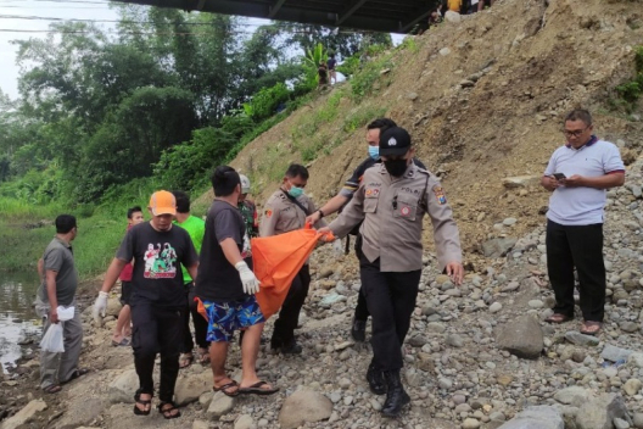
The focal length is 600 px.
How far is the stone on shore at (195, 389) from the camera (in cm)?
478.9
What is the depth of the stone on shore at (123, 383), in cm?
525.4
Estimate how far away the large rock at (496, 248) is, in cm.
640.2
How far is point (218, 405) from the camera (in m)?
4.344
